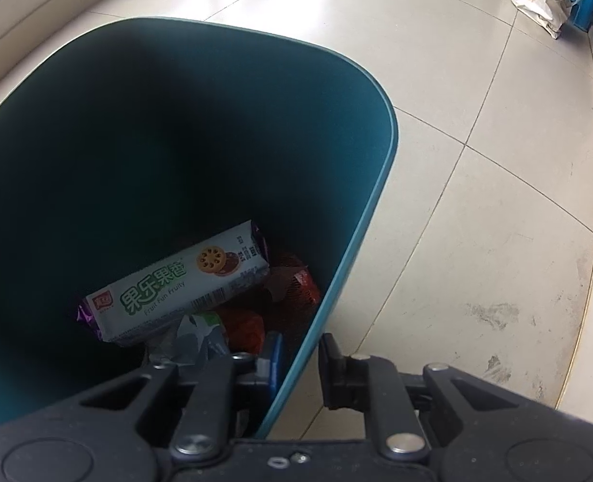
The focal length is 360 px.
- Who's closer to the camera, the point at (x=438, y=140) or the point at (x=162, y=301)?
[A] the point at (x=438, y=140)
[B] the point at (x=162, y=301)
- B
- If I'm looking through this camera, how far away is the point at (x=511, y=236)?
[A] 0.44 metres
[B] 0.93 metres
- A
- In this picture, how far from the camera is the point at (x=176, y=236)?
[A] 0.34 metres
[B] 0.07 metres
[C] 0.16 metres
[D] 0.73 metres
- A
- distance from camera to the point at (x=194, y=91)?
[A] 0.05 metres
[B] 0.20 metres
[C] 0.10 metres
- B
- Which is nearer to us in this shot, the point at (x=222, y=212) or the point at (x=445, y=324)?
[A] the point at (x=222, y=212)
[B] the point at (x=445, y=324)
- A
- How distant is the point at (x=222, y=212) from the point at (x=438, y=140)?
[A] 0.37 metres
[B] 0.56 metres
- A
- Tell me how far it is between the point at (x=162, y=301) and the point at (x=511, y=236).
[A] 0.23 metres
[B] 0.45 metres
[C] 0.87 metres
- B
